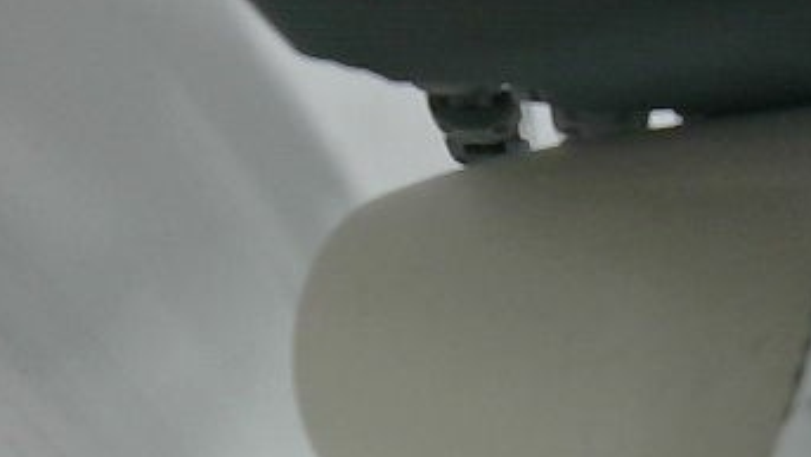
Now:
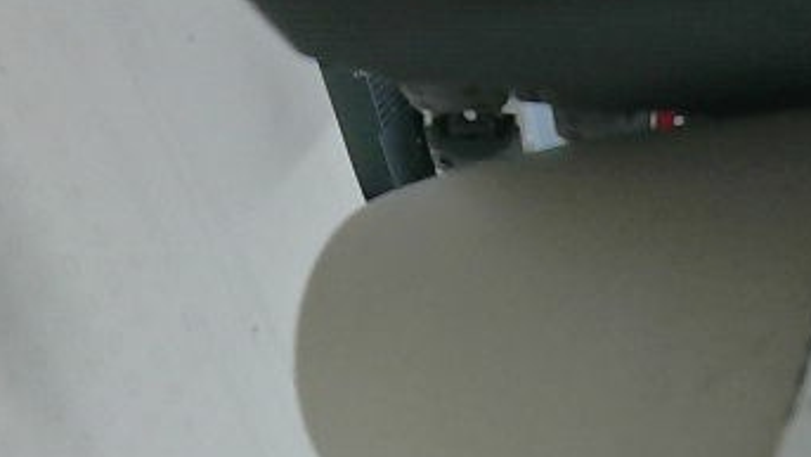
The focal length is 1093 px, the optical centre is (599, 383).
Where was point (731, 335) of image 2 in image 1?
moved
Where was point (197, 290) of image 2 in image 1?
out of view
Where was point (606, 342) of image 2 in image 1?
moved
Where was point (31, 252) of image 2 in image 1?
out of view
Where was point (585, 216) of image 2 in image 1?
moved
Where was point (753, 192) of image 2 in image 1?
moved
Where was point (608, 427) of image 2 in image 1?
moved
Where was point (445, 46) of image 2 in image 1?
on the gripper
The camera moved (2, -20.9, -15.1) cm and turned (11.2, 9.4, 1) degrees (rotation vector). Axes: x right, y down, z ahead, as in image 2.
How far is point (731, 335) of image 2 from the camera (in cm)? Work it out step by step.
Same point in image 1: it moved, so can't triangulate
Depth: about 10.5 cm
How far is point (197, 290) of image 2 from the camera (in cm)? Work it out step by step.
Same point in image 1: out of view, so can't triangulate
Depth: about 43.7 cm
